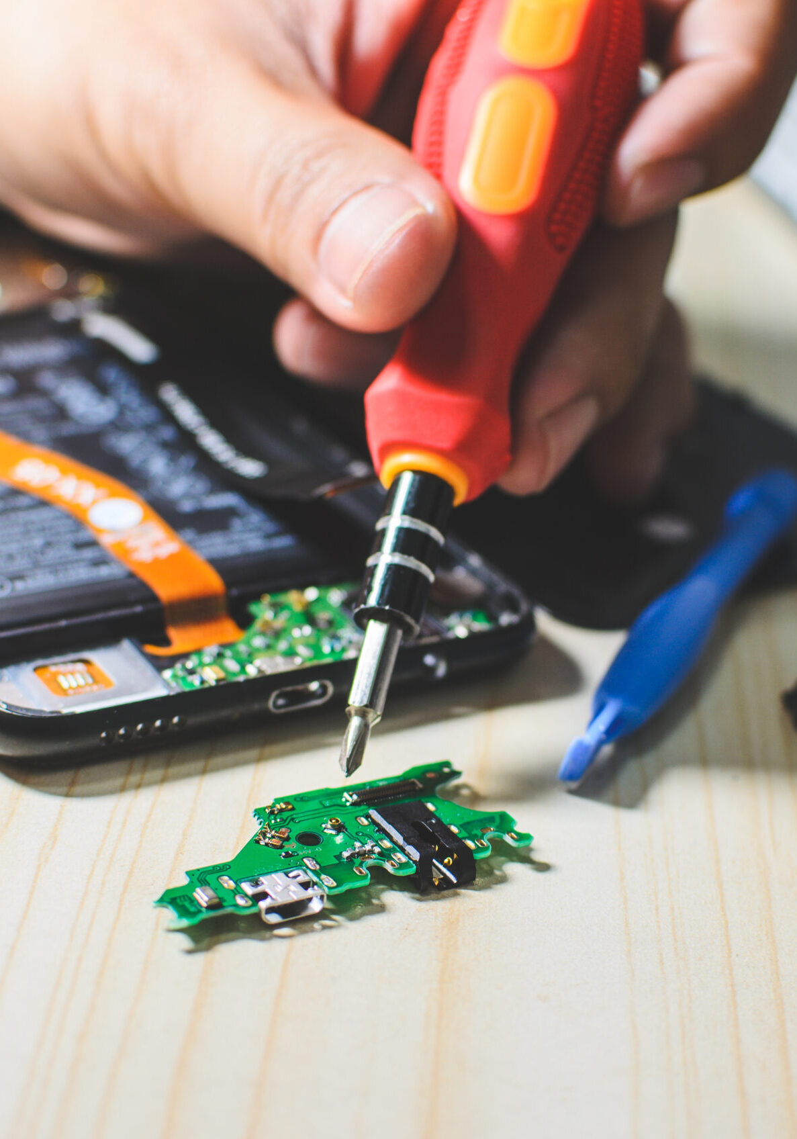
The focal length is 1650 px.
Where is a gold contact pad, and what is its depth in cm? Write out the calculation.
Position in the image: (73, 677)
Endpoints: (37, 675), (112, 680)
Size in the image = sqrt((112 - 37)**2 + (680 - 675)**2) = 75 px
Actual size ~ 1.1 cm
Distance = focal length * actual size / size in the image = 1650 * 1.1 / 75 = 24.2 cm
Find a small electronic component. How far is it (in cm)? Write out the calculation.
Position in the image: (346, 849)
Endpoints: (155, 903), (503, 811)
Size in the image = sqrt((503 - 155)**2 + (903 - 811)**2) = 360 px
Actual size ~ 5.1 cm
Distance = focal length * actual size / size in the image = 1650 * 5.1 / 360 = 23.4 cm
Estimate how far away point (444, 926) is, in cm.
22.6
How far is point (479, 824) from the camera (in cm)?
24.3
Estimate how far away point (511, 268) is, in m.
0.267
